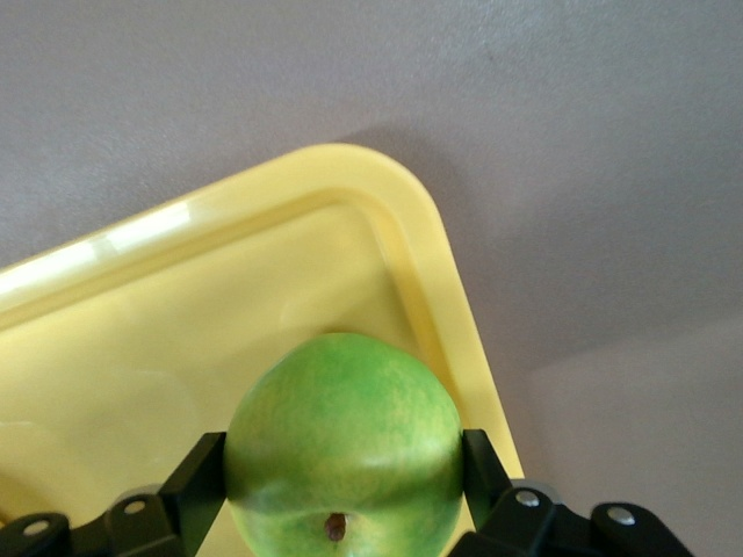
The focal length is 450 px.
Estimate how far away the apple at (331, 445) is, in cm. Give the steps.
True size ~ 7.2 cm
Edge pixels: (225, 445), (460, 445)
Apparent size = 460 - 225 = 235 px
Depth = focal length * true size / apparent size = 450 * 7.2 / 235 = 13.8 cm
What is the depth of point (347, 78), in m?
0.161
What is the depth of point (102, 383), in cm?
19.9
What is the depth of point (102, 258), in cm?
15.3
